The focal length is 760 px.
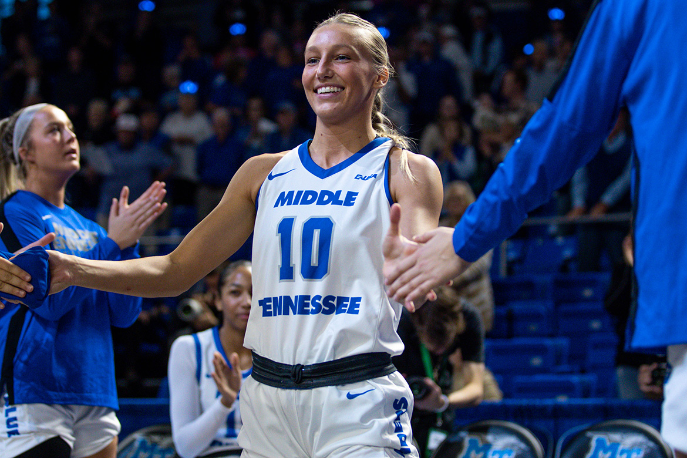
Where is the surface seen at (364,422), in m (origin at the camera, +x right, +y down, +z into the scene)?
(0.06, 0.54, 2.12)

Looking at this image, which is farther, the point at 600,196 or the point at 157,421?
the point at 600,196

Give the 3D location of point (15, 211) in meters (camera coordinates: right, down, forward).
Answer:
(-1.34, -0.07, 3.10)

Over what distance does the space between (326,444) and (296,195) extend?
2.49 ft

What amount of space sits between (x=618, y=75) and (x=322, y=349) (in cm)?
109

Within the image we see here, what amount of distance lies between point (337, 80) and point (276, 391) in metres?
1.00

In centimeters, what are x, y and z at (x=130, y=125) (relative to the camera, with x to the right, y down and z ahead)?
(-251, -122, 892)

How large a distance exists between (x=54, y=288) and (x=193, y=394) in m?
1.80

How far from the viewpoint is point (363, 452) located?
2082mm

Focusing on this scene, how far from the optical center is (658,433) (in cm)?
434

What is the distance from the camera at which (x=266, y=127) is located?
9.10 metres

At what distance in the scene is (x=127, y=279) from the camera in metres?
2.45

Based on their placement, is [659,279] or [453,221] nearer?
[659,279]

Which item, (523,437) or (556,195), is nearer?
(523,437)

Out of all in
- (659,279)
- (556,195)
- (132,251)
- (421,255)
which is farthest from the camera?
(556,195)

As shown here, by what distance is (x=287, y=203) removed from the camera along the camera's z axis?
7.80ft

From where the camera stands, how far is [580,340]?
23.2ft

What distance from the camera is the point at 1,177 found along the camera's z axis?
342 cm

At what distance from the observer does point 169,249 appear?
28.4ft

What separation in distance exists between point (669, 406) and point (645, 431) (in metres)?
3.17

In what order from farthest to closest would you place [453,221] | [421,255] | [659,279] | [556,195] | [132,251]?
[556,195], [453,221], [132,251], [421,255], [659,279]

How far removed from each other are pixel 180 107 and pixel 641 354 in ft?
22.5

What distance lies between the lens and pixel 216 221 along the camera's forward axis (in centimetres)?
256
